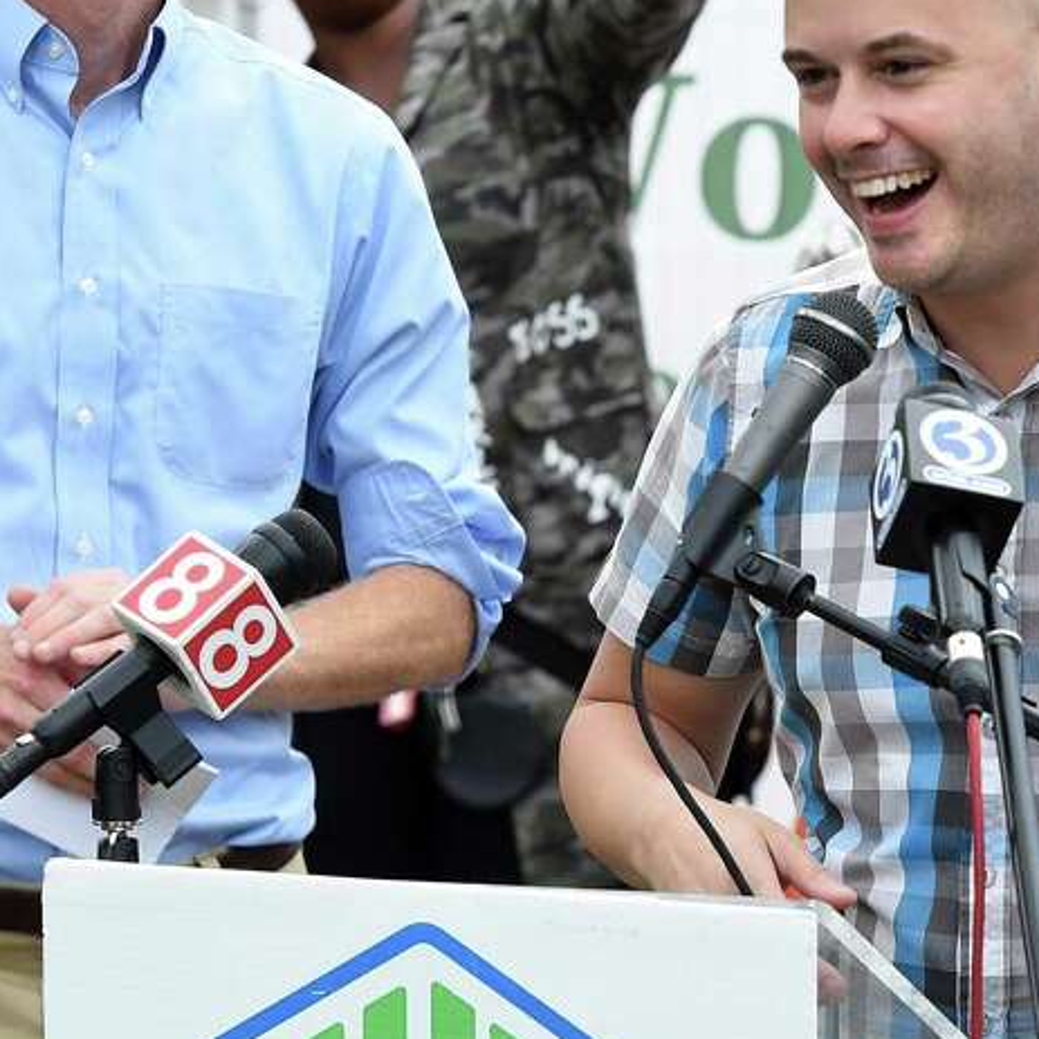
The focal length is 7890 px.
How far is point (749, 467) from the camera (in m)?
5.61
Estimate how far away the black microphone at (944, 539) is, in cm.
544.9
